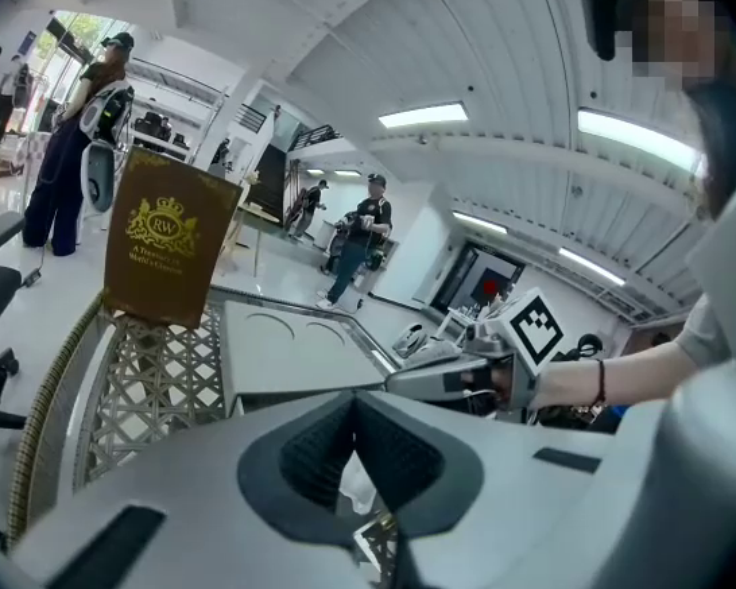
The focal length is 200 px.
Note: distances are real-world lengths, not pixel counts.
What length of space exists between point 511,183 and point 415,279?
2.870 m

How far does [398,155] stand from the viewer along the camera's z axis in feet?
11.285

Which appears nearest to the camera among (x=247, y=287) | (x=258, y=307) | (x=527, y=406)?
(x=527, y=406)

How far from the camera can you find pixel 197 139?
1.587 metres

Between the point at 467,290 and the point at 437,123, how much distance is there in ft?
14.336

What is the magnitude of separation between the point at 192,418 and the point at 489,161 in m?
3.557

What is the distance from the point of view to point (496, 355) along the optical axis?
17.2cm

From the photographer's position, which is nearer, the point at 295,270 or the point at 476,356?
the point at 476,356

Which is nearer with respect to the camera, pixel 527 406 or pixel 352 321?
pixel 527 406

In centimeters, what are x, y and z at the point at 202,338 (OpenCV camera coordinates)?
(-25.2, 7.0, 25.3)

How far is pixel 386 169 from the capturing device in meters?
3.788

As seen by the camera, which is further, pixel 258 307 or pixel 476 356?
pixel 258 307

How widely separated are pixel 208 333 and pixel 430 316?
5657 mm

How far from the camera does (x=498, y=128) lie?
1.721 meters

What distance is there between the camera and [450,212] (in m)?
4.339

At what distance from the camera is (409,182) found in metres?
4.024

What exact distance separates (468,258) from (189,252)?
19.592 feet

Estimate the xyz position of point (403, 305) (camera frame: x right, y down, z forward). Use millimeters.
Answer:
(912, 275, 5151)

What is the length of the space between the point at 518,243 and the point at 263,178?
7.133m

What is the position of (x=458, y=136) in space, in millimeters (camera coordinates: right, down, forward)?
(1223, -2051, 2162)

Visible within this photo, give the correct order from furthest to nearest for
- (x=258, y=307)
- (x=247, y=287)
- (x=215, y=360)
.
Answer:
(x=247, y=287), (x=258, y=307), (x=215, y=360)

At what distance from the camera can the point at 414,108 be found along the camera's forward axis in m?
1.666

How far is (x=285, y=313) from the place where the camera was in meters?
0.353
